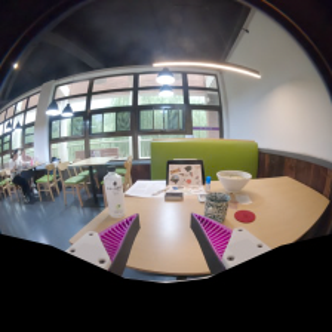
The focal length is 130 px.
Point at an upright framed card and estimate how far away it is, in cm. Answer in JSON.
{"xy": [186, 175], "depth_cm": 84.1}
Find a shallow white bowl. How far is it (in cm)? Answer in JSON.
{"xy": [233, 181], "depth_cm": 57.6}
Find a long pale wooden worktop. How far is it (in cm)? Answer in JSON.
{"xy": [163, 245], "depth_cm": 31.0}
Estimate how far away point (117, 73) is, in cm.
263.0
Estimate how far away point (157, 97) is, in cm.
301.1
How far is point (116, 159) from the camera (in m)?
2.993
